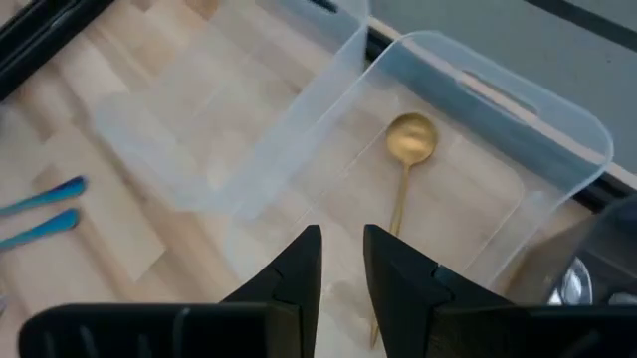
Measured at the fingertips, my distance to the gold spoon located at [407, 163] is six inches.
